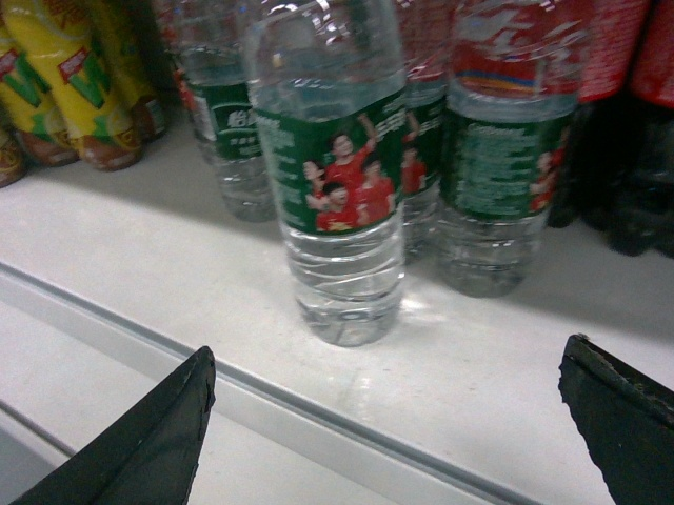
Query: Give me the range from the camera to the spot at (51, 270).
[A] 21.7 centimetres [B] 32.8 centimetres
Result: [B] 32.8 centimetres
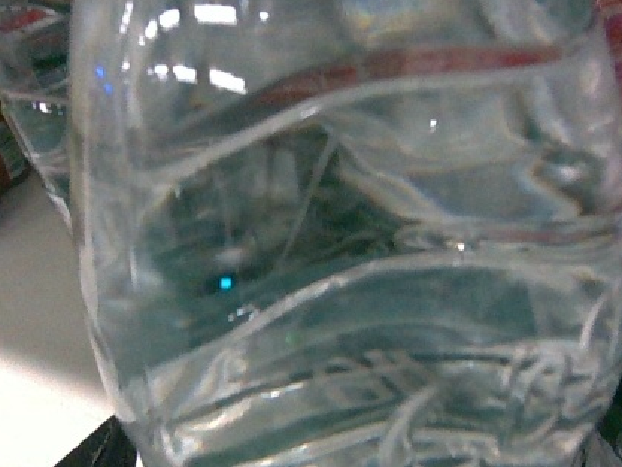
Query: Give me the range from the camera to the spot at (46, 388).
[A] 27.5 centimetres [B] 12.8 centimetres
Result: [A] 27.5 centimetres
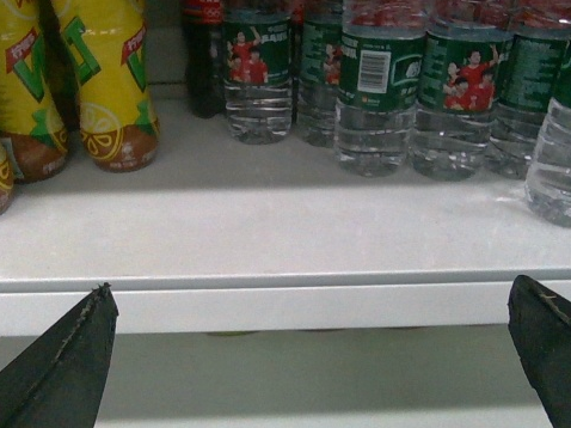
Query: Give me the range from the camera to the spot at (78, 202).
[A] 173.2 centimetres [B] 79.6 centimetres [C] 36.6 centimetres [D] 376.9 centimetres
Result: [C] 36.6 centimetres
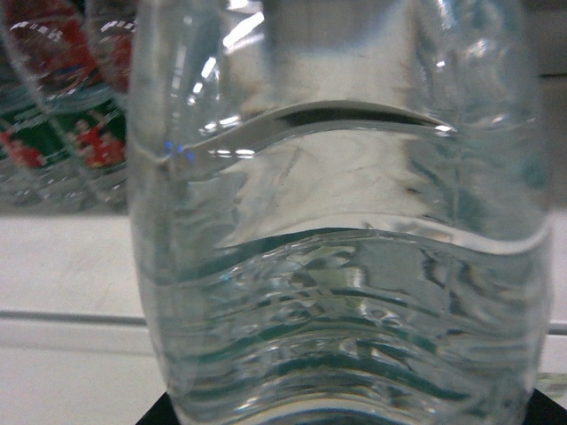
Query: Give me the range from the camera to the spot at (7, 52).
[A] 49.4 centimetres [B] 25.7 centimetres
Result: [B] 25.7 centimetres
